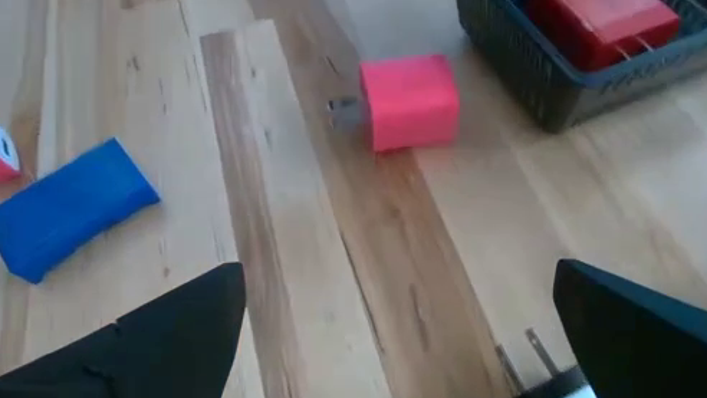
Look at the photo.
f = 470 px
the red block at (408, 84) forward separation from the fingertips along the gripper's pointing direction:
0.108 m.
gripper-frame up/down to the red block at (408, 84):
Up: 0.032 m.
